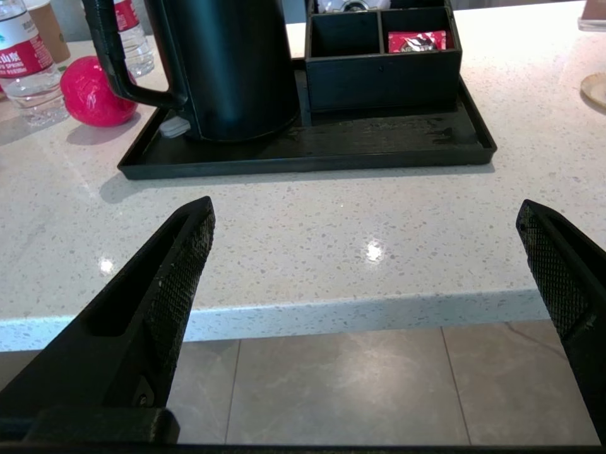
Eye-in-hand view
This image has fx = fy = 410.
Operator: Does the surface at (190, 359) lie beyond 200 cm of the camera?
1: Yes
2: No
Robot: 2
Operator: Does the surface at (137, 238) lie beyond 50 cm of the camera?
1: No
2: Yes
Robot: 1
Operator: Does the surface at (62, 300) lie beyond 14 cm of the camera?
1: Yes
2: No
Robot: 1
